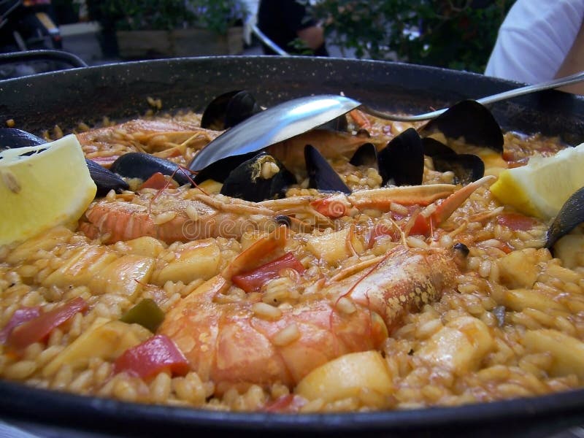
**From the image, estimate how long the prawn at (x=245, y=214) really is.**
approximately 21.1 centimeters

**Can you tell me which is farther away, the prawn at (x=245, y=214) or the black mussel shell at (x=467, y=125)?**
the black mussel shell

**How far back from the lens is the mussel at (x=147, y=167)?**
approximately 38.5 centimeters

